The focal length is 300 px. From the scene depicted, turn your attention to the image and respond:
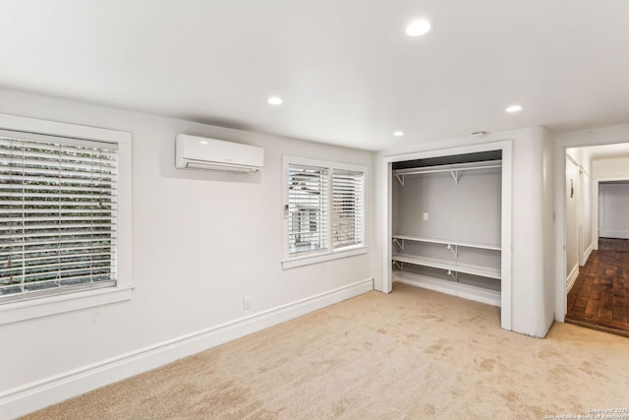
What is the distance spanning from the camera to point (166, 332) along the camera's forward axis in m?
2.70

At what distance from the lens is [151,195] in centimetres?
261

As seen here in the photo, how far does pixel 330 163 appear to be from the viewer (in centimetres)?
407

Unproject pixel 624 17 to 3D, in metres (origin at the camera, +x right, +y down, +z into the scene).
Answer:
(1.30, -0.80, 1.25)

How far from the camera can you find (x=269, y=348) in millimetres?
2916

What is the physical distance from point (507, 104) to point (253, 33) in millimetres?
2106

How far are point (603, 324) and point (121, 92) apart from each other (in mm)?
5217

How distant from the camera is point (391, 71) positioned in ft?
5.82

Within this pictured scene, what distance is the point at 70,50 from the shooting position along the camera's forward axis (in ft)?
5.01

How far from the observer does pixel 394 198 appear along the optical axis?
5344 mm

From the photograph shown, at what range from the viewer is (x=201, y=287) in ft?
9.58

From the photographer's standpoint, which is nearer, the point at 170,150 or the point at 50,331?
the point at 50,331

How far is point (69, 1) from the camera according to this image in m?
1.15

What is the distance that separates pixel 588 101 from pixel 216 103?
2891 millimetres

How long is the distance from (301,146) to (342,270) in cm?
186

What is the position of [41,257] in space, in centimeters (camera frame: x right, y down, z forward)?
(-197, 34, 216)

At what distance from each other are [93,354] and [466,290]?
4499 mm

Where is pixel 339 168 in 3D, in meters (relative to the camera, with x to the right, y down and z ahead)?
(0.35, -0.58, 4.19)

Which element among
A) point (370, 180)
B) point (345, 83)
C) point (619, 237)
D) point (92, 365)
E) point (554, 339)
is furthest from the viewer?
point (619, 237)

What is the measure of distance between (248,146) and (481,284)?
3.82m

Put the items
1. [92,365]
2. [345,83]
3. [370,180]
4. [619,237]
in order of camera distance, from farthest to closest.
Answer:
[619,237] → [370,180] → [92,365] → [345,83]

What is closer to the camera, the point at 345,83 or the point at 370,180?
the point at 345,83

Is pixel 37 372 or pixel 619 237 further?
pixel 619 237
